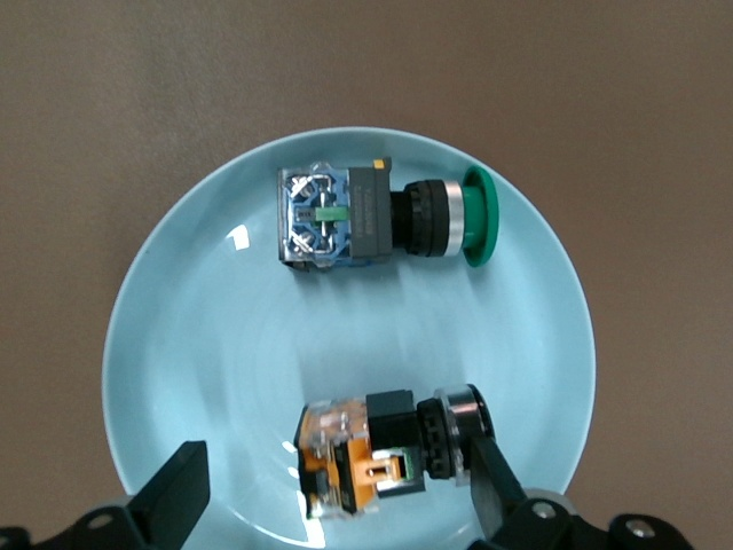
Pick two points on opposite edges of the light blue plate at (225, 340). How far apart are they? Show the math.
True span: about 18.4 cm
Edge pixels: (107, 339), (592, 339)
Span in pixels = 592 - 107 = 485 px
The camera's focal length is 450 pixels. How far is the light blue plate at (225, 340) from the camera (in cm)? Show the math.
Distance from the camera = focal length * true span / span in pixels = 450 * 18.4 / 485 = 17.1 cm
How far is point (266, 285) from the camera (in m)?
0.18
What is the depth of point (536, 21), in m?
0.20
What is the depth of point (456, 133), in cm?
19.5
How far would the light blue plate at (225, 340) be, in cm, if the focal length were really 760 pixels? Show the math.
Distance from the camera = focal length * true span / span in pixels = 760 * 18.4 / 485 = 28.8 cm
